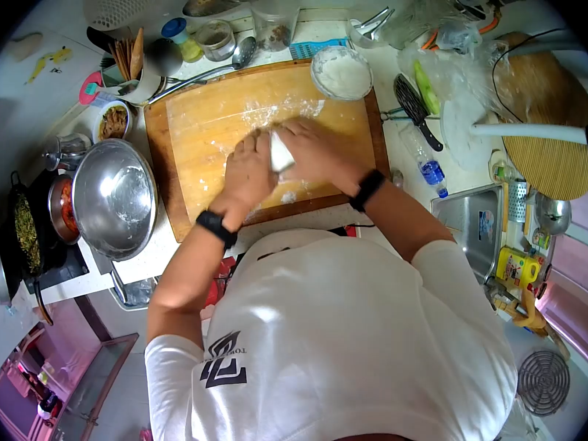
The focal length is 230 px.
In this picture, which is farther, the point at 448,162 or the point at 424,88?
the point at 448,162

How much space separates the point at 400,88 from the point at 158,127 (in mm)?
631

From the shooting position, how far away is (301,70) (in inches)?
17.70

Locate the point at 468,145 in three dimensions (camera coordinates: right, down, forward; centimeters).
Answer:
(56.2, -25.6, 54.2)

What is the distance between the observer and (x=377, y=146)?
51.1cm

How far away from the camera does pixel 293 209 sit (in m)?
0.543

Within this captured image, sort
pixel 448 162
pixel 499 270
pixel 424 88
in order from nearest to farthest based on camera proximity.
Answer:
pixel 424 88, pixel 448 162, pixel 499 270

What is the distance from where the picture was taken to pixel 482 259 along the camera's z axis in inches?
31.16

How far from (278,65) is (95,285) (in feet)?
2.934

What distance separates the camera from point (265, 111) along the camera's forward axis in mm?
457

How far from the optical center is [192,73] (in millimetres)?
442

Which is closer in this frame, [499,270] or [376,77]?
[376,77]

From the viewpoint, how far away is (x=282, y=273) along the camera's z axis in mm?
255

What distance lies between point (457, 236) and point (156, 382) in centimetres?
122.2

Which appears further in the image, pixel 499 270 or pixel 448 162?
pixel 499 270

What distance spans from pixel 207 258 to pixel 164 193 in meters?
0.299

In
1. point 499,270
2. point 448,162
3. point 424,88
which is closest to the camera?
point 424,88

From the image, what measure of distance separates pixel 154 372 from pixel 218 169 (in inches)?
16.17

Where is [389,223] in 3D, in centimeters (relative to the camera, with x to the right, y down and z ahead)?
(14.9, 0.3, 33.1)

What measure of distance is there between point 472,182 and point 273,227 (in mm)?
702

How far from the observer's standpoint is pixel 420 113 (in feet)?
1.686

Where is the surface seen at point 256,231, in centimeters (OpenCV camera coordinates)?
(-9.3, 2.6, 56.6)

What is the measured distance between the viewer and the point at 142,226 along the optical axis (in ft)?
1.708
